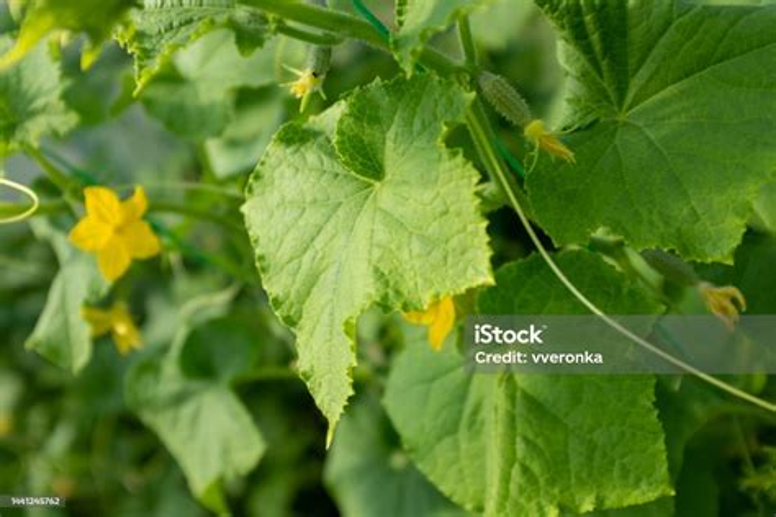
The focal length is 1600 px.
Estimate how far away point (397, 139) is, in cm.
60.6
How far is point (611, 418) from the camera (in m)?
0.652
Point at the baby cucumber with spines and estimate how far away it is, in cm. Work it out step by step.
Location: (505, 98)
Edges: (480, 74), (527, 123)
Apparent span = √((527 - 480)² + (123 - 74)²) = 68 px
Physical span ≈ 2.6 cm
Depth = focal length × physical span / apparent span = 1600 × 2.6 / 68 = 61.2 cm
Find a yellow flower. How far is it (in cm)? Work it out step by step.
Location: (115, 231)
Edges: (95, 187), (128, 267)
Apparent span = √((128 - 95)² + (267 - 187)²) = 87 px
Physical span ≈ 4.1 cm
Depth = focal length × physical span / apparent span = 1600 × 4.1 / 87 = 75.4 cm
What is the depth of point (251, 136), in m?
0.871
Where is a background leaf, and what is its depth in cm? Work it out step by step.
Location: (67, 306)
Edges: (61, 367), (66, 238)
Apparent span = √((66 - 61)² + (367 - 238)²) = 129 px
Physical span ≈ 6.6 cm
Depth = focal length × physical span / apparent span = 1600 × 6.6 / 129 = 81.9 cm
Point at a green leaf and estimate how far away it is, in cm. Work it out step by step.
Location: (364, 220)
Edges: (305, 380), (423, 76)
Apparent span = √((423 - 305)² + (380 - 76)²) = 326 px
Physical span ≈ 12.2 cm
Depth = focal length × physical span / apparent span = 1600 × 12.2 / 326 = 59.9 cm
